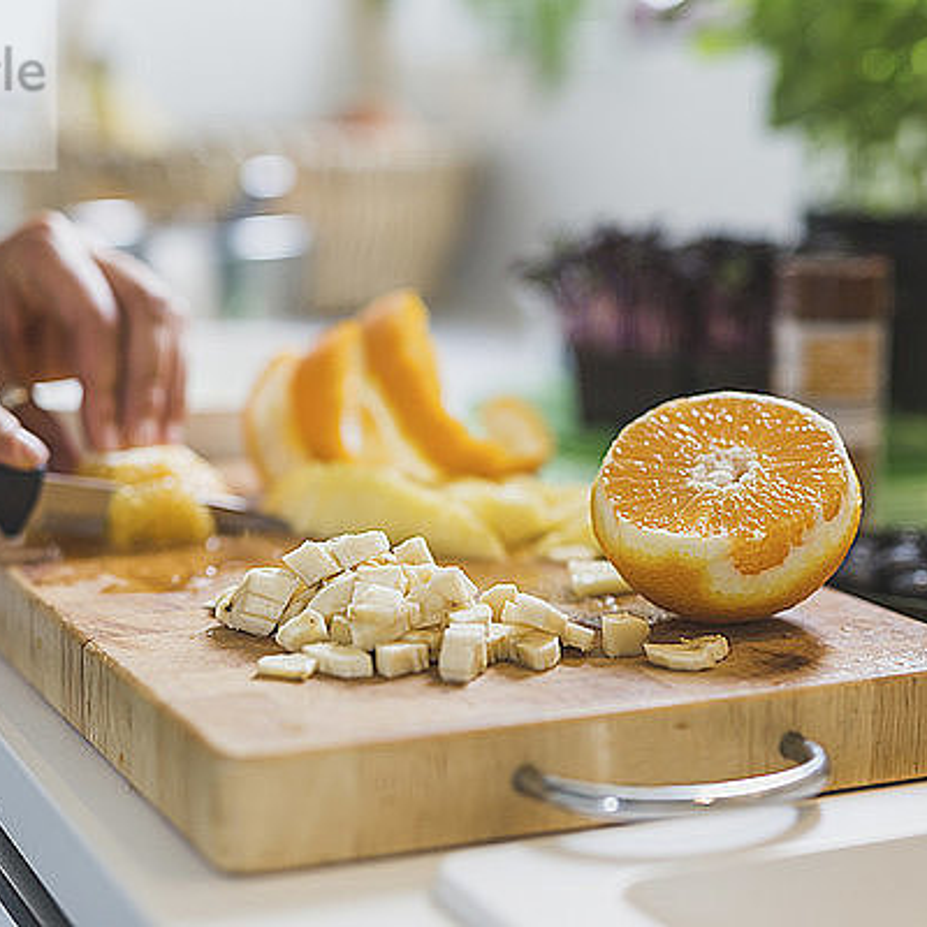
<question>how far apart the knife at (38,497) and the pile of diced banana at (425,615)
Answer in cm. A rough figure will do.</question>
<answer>about 21 cm</answer>
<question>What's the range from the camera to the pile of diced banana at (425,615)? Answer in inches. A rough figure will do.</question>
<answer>about 32 in</answer>
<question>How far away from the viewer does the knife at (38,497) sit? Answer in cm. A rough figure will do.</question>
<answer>about 97 cm</answer>
